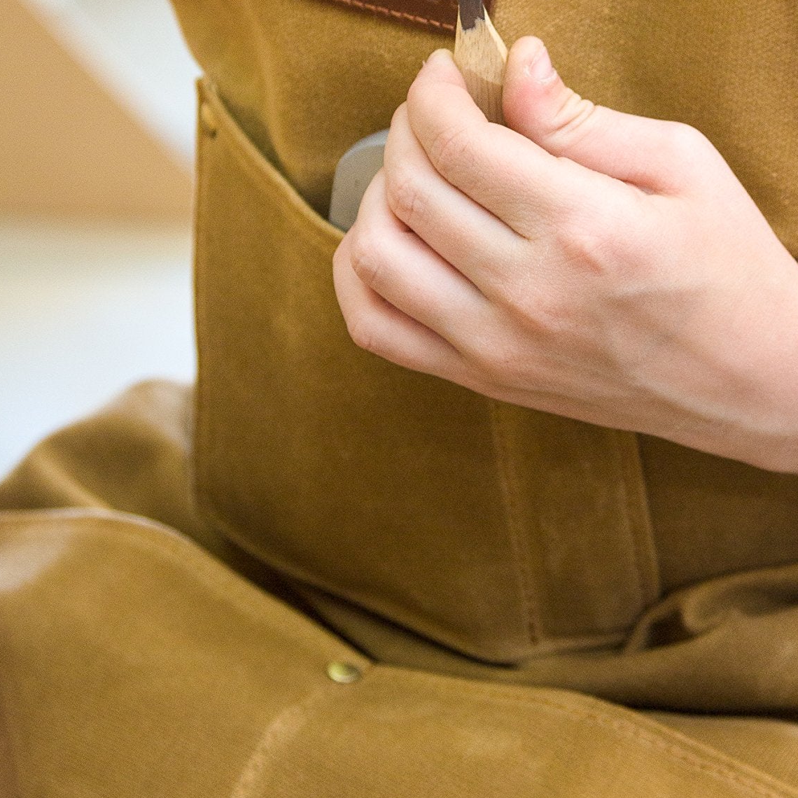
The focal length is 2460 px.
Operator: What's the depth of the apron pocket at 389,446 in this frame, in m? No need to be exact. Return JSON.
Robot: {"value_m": 0.81}
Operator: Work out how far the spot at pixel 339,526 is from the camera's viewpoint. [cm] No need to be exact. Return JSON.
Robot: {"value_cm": 83}
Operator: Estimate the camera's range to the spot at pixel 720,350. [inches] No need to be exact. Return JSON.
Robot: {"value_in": 28}
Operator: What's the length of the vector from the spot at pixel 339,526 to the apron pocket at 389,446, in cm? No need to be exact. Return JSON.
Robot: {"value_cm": 4}
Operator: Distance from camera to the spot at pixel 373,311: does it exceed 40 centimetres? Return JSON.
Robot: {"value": true}
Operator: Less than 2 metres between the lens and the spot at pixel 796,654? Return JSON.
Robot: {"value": true}
